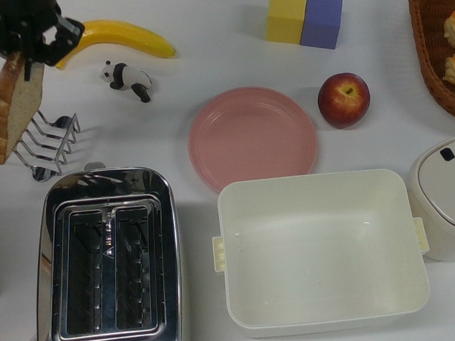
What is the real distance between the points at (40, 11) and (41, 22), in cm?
2.7
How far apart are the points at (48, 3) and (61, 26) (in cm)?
3.6
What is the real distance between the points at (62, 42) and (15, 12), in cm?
6.7
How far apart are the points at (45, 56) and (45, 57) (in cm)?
0.1
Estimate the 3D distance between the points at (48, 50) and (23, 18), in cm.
5.6
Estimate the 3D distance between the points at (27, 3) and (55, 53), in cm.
8.6
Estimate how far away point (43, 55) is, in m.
0.64
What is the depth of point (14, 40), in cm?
65.1
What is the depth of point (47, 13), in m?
0.59
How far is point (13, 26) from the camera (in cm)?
60.9
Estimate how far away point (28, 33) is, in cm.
60.0
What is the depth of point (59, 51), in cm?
62.7
